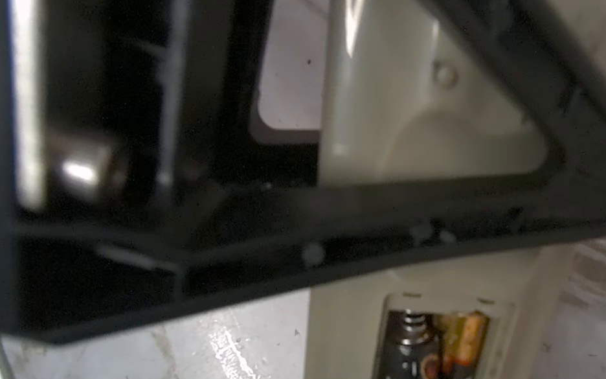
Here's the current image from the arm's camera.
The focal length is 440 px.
(1) The point at (5, 129) or the point at (516, 335), farther from camera?
a) the point at (516, 335)
b) the point at (5, 129)
Solution: a
(2) the depth at the point at (335, 339)?
a) 4 cm
b) 8 cm
Solution: b
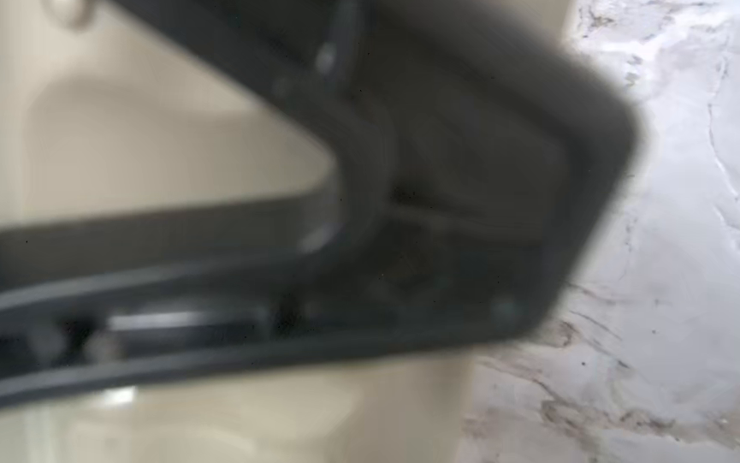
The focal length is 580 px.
(3) The point at (534, 403) or the point at (689, 214), farther from camera?
a) the point at (534, 403)
b) the point at (689, 214)
Solution: b
(4) the depth at the point at (695, 386)?
a) 17 cm
b) 28 cm
c) 82 cm
d) 48 cm
Solution: b
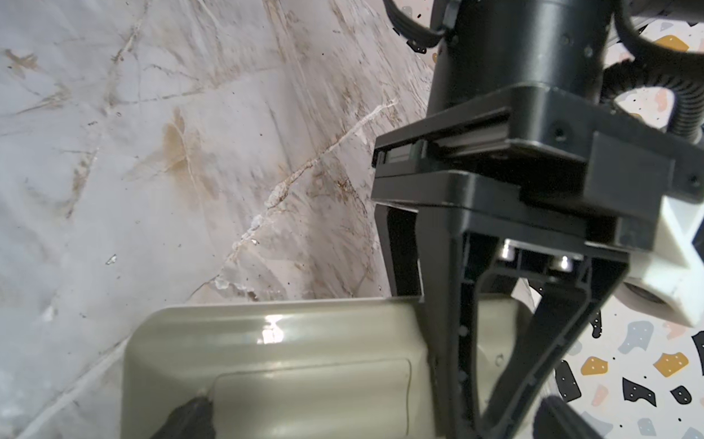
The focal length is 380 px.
(5) The point at (455, 296) or the point at (328, 56), farther from camera?
a) the point at (455, 296)
b) the point at (328, 56)
Solution: b
(6) the depth at the point at (345, 53)?
a) 44 cm
b) 404 cm
c) 193 cm
d) 92 cm
Solution: a
